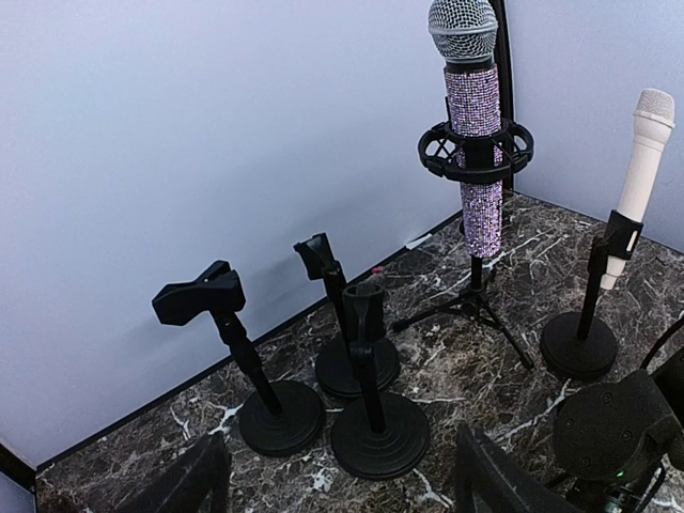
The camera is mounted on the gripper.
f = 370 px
**Question:** The black stand at (283, 414) is the target. Which way does the purple microphone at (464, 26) have to move in the image to reach it, right or left?
**Answer:** Left

**Question:** The black stand at (283, 414) is fixed in place. Closer to the camera or farther from it: which way does the purple microphone have to go to reach it?
**Answer:** Farther

**Question:** Down or up: in the picture, where is the purple microphone compared with the black stand at (283, 414)?
**Answer:** Up

